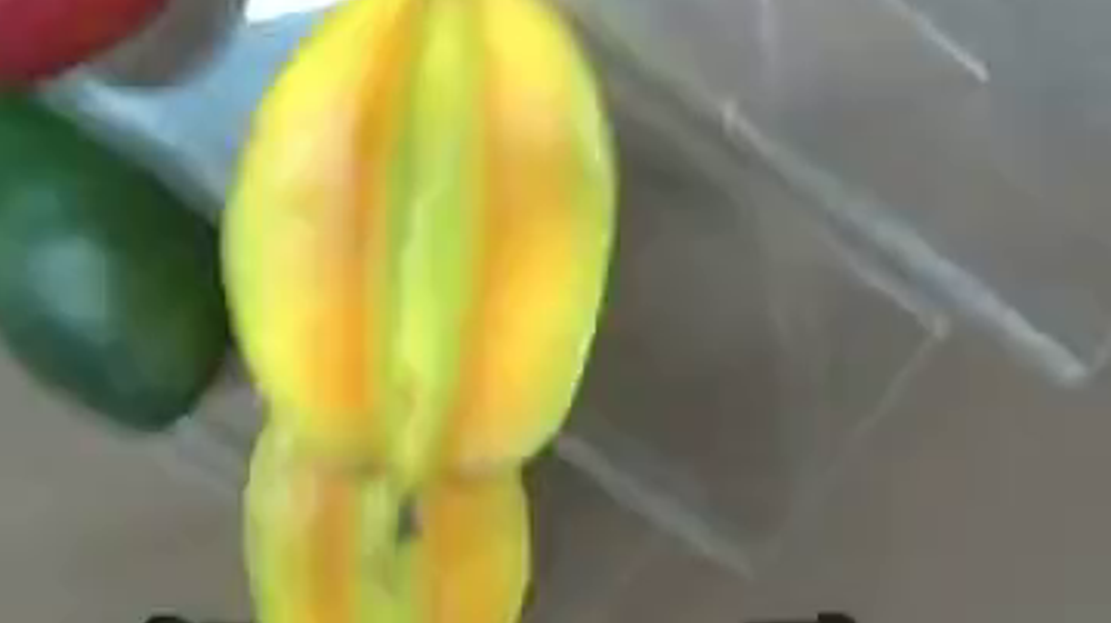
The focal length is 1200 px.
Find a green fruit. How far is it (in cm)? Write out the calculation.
Pixel: (94, 272)
Opposite edges: (7, 345), (125, 161)
Apparent size = √((125 - 7)² + (345 - 161)²) = 219 px
Actual size ≈ 5.1 cm
Depth = focal length · actual size / apparent size = 1200 · 5.1 / 219 = 27.9 cm
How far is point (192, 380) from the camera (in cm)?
29.0
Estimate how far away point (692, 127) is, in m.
0.363
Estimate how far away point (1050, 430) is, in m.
0.393
